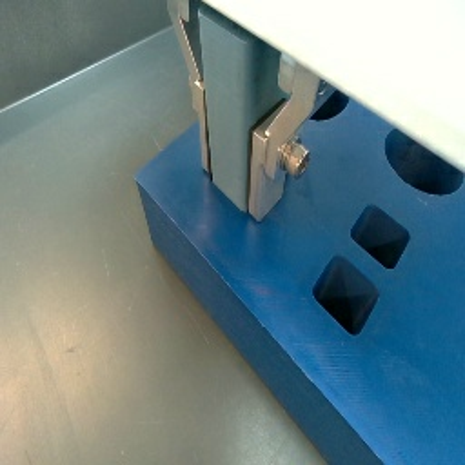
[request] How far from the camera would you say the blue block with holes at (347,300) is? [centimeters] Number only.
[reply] 15.1
